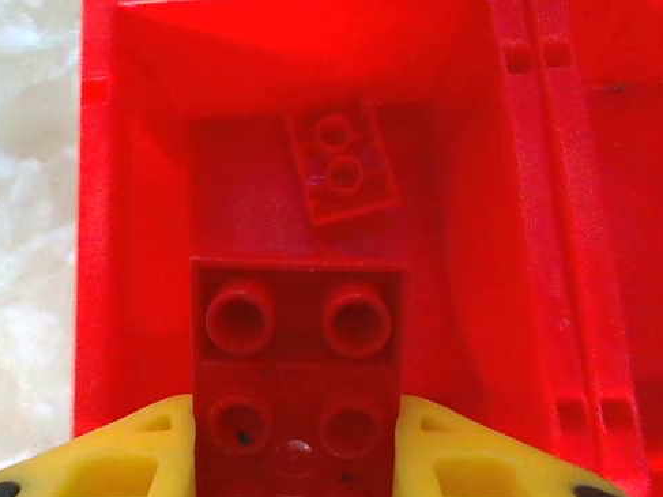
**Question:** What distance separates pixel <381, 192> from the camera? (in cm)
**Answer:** 19.2

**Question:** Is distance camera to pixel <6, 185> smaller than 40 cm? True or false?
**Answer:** True

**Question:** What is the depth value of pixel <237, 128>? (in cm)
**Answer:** 20.8

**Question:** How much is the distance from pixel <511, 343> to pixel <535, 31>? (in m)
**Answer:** 0.082

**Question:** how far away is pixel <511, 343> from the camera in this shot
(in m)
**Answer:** 0.146

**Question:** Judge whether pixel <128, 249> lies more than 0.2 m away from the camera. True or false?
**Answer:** False

